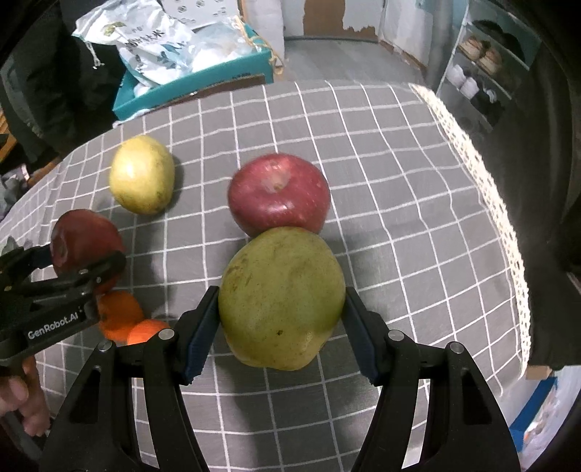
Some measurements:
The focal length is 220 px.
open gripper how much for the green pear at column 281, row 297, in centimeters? 5.9 centimeters
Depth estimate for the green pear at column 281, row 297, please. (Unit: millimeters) 89 millimeters
